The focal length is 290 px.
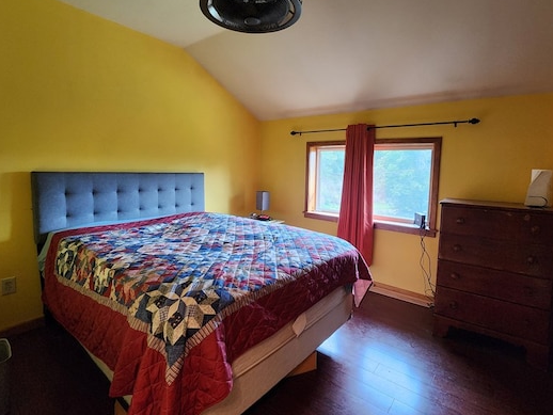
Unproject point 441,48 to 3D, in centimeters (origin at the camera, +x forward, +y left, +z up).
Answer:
(211, -130, 125)

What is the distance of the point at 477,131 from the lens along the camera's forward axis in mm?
2469

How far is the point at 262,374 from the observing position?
1.47m

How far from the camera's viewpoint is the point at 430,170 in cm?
279

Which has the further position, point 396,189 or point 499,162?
point 396,189

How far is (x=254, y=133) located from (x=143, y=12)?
2.00 meters

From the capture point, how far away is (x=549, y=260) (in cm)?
185

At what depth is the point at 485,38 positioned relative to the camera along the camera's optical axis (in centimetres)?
191

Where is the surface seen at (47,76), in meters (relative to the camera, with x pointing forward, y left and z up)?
(2.33, 1.79, 1.04)

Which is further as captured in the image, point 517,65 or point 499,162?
point 499,162

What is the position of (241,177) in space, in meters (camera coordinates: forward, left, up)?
(4.06, 0.47, 0.43)

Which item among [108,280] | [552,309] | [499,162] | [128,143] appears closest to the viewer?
[108,280]

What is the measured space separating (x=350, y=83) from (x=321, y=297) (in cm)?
213

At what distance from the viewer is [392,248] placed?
10.0ft

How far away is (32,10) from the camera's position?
221 cm

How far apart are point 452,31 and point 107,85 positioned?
2.90 m

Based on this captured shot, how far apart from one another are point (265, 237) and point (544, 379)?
6.82ft

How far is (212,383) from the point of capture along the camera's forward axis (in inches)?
45.5

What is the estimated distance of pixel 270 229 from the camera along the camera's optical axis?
2477mm

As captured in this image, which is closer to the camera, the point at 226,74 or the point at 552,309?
the point at 552,309

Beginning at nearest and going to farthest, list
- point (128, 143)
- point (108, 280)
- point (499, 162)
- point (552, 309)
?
point (108, 280), point (552, 309), point (499, 162), point (128, 143)

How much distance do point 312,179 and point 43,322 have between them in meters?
2.97

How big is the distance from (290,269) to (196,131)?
2430 mm
